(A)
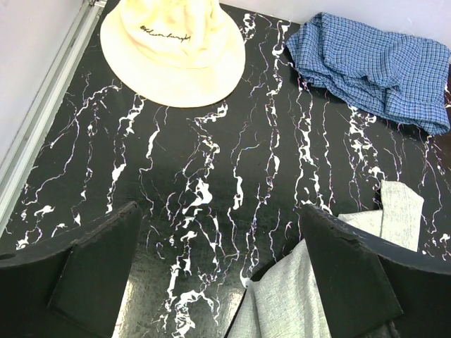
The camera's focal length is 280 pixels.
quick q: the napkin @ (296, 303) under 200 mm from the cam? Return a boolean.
false

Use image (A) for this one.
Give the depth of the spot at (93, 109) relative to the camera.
420 mm

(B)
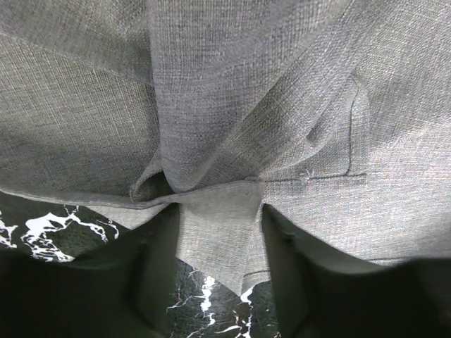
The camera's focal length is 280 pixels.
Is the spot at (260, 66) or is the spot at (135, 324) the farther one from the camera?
the spot at (260, 66)

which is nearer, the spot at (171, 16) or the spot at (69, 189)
the spot at (171, 16)

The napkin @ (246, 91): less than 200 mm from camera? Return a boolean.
true

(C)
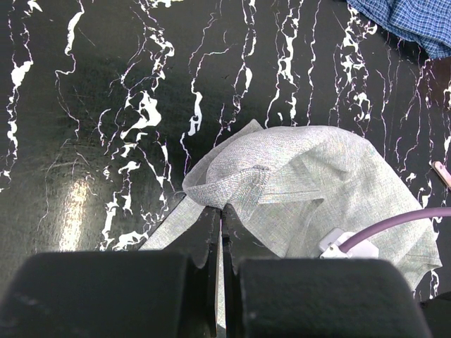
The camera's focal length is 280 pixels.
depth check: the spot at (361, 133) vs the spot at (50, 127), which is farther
the spot at (361, 133)

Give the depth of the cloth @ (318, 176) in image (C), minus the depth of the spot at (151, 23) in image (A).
-115 mm

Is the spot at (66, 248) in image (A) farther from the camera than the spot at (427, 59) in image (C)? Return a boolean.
false

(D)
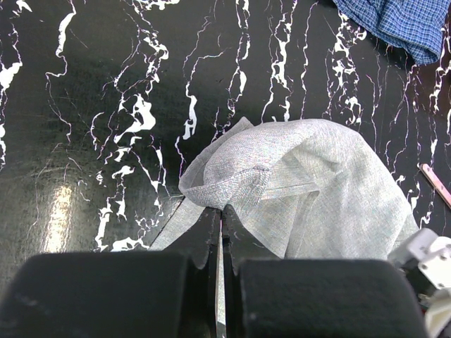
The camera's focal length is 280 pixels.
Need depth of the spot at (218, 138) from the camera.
328 mm

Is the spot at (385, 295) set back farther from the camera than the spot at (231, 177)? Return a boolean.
false

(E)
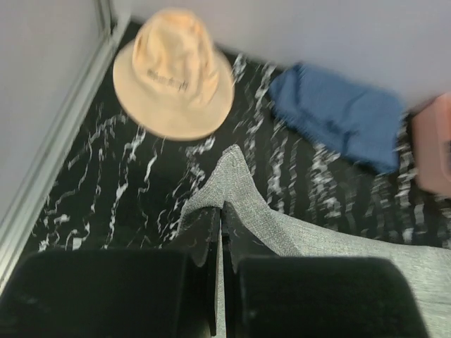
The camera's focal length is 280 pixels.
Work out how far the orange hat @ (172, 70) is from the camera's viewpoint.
512 mm

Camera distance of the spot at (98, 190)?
482 mm

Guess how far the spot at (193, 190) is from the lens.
521 mm

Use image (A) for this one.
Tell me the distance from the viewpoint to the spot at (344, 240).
100 mm

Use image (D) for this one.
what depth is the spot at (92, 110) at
280 mm

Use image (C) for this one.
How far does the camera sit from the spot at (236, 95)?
337 mm

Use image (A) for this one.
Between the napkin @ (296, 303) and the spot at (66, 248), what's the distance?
315 mm

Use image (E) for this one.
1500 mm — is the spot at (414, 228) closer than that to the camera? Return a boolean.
true

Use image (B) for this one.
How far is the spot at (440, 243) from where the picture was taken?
220 mm

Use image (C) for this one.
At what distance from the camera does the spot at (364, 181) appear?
315 mm

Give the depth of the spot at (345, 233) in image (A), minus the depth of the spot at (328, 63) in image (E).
-540 mm

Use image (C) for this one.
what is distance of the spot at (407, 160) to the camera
426 mm

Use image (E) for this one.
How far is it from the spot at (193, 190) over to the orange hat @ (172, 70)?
228 mm

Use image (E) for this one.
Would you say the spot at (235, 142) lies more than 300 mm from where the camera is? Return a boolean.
true

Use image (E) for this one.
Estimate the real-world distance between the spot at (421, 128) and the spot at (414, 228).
258 mm

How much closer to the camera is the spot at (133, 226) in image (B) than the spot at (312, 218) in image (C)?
166 mm

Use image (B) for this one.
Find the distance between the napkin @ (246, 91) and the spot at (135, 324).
84 mm

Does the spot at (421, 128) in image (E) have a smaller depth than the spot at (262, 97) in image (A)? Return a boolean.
false

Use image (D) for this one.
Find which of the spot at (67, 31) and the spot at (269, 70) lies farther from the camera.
the spot at (269, 70)

